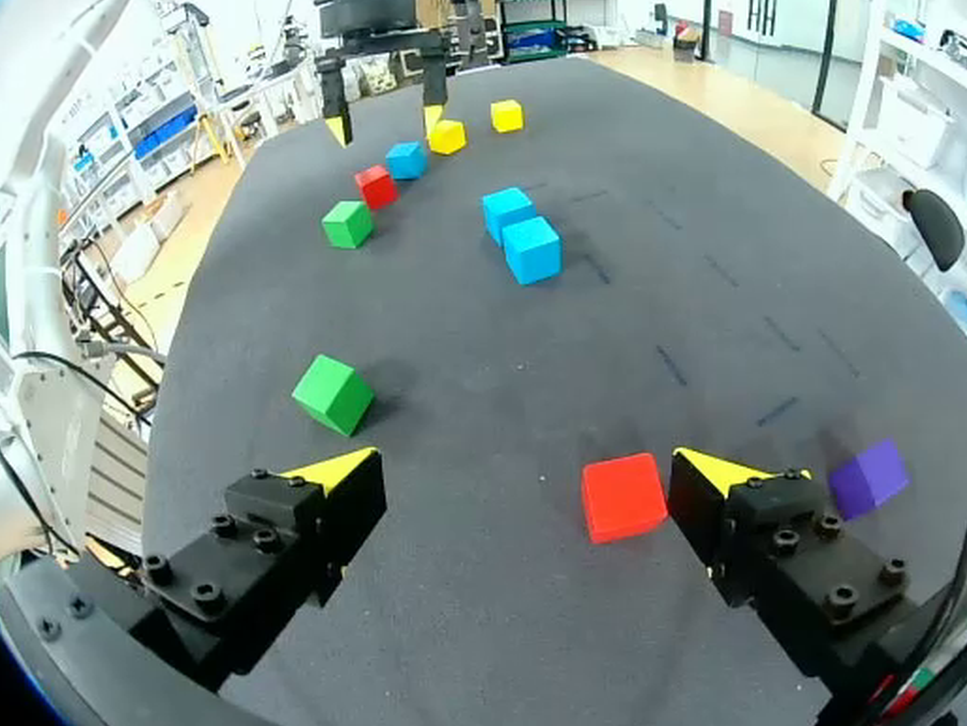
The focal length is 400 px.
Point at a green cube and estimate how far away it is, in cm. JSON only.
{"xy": [330, 390], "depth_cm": 18.6}
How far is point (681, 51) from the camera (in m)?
3.286
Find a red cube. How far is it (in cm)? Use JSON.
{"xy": [623, 489], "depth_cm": 14.7}
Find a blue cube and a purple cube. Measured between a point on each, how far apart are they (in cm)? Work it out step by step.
Blue cube: at (531, 243), depth ≈ 25.1 cm
Purple cube: at (853, 484), depth ≈ 14.1 cm
Gap across the image ≈ 20.9 cm
Depth gap = 25.1 - 14.1 = 11.0 cm
Total distance = √(gap across the image² + depth gap²) = √(20.9² + 11.0²) = 23.6 cm
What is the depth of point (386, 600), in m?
0.140
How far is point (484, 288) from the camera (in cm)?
26.8
